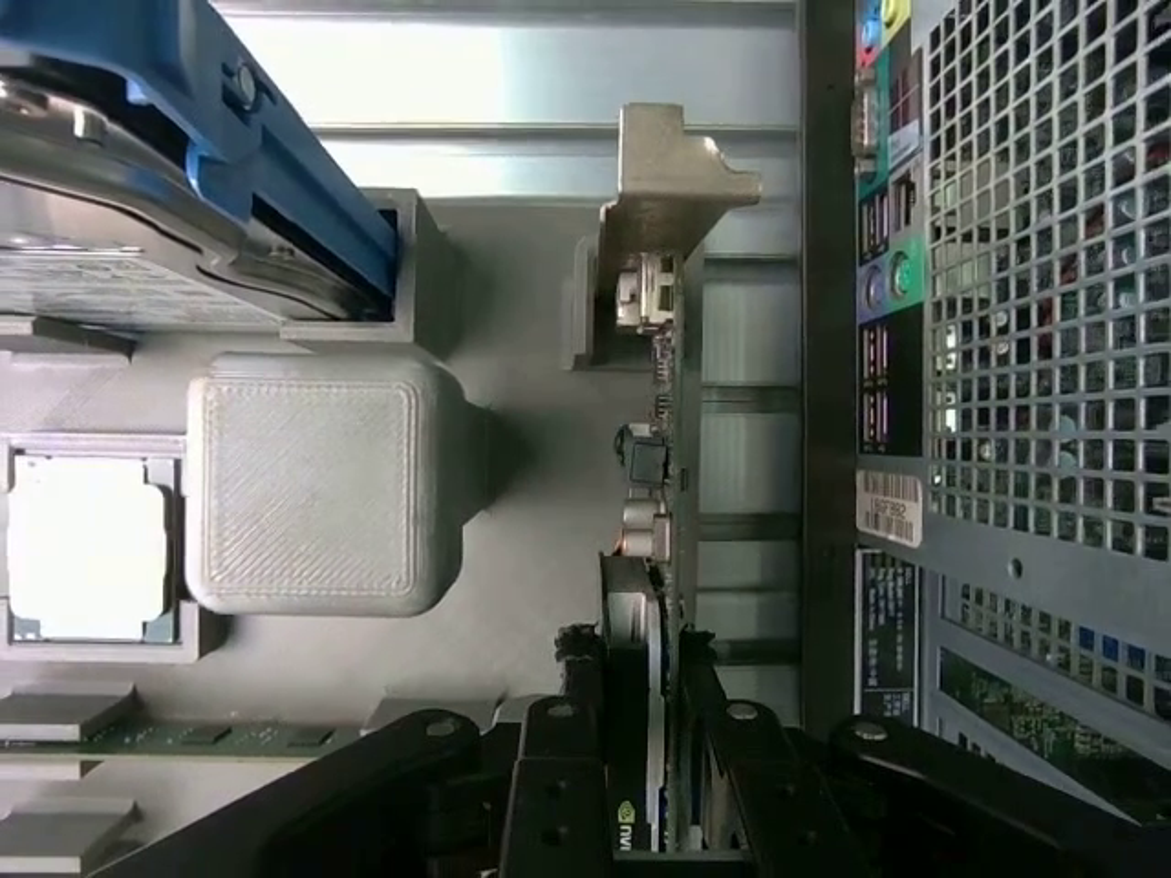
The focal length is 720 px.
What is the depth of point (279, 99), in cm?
10.5
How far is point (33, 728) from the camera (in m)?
0.192
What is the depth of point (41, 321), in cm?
17.9
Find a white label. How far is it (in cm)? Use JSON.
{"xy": [888, 494], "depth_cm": 18.8}
